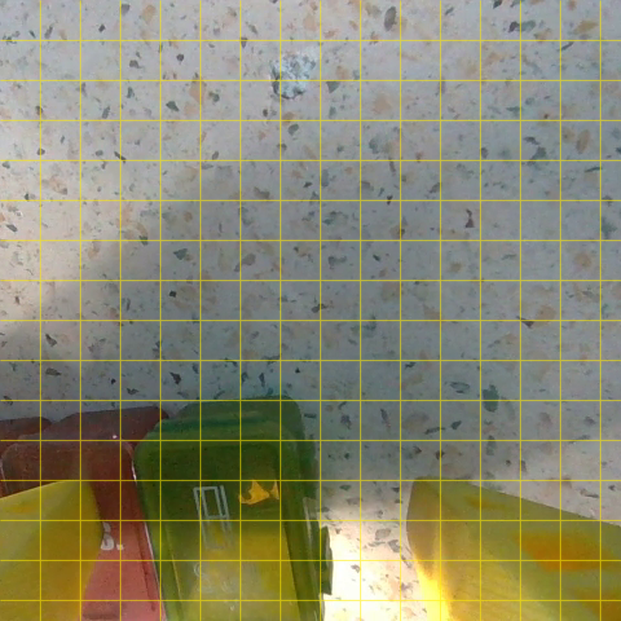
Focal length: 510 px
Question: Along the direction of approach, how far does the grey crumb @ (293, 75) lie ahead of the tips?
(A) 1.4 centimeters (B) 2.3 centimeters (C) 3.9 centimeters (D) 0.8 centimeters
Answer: (C) 3.9 centimeters

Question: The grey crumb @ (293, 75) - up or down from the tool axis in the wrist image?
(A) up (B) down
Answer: (A) up

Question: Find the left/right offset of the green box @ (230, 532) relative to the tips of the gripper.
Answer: Left by 0.3 centimeters.

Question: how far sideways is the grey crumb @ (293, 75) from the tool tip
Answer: Right by 0.8 centimeters.

